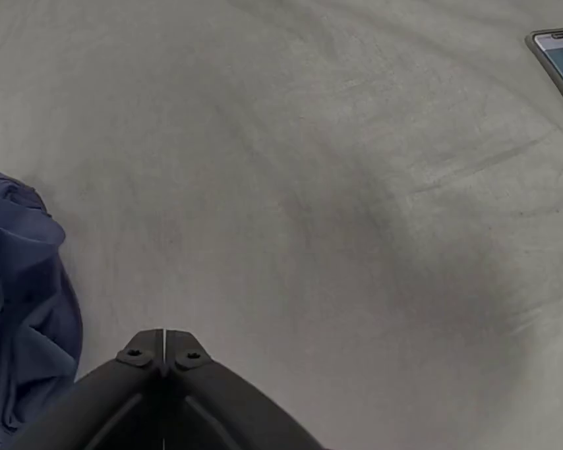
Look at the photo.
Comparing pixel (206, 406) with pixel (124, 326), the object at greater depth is pixel (124, 326).
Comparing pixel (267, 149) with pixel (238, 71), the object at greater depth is pixel (238, 71).
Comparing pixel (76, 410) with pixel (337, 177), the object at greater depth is pixel (337, 177).
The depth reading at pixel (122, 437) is 0.07 meters.
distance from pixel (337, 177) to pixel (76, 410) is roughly 0.18 meters
